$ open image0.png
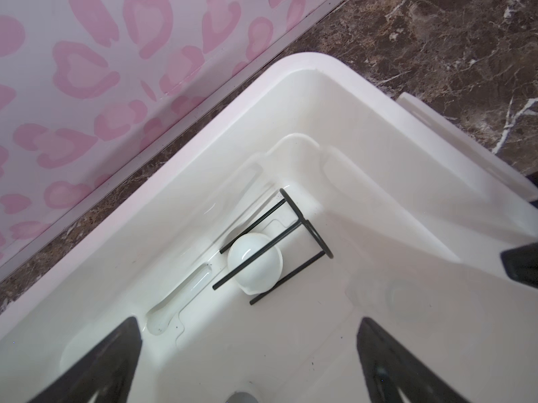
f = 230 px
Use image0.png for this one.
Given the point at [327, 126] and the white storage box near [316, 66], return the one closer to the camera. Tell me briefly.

The closer one is the white storage box near [316, 66].

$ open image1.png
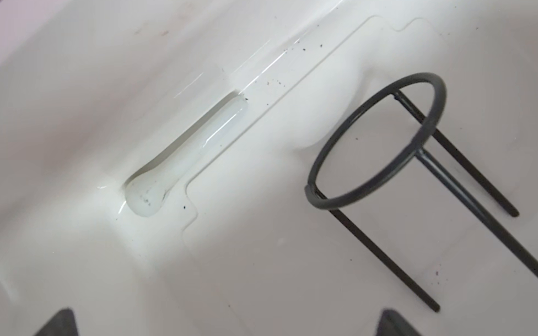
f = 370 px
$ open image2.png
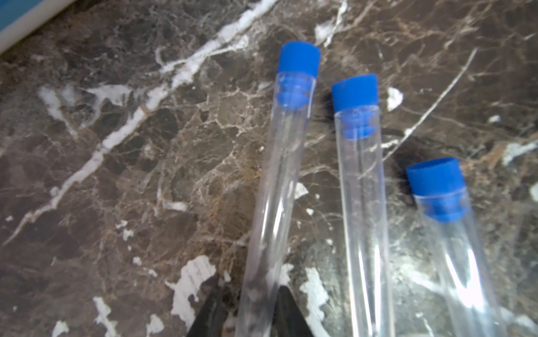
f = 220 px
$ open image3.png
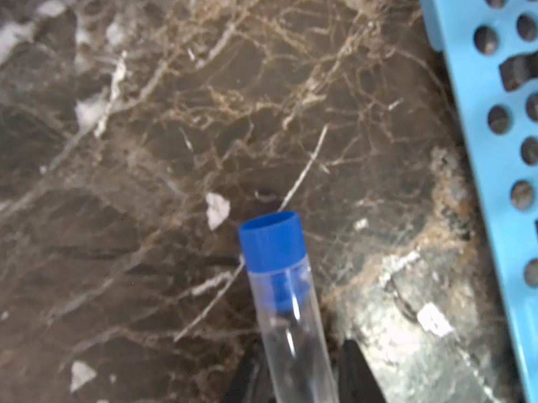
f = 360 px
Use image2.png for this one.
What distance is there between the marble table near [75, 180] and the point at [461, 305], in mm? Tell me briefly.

They're about 173 millimeters apart.

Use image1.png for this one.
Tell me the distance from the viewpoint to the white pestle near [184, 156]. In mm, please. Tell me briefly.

I'd estimate 241 millimeters.

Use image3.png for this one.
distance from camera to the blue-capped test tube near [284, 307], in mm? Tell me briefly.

That's 93 millimeters.

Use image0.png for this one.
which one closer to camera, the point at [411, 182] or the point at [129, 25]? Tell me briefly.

The point at [411, 182] is closer to the camera.

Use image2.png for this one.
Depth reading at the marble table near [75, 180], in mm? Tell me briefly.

Estimated at 95 millimeters.

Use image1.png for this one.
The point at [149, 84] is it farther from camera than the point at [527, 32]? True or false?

False

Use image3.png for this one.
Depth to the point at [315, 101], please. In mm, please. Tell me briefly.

I'd estimate 95 millimeters.

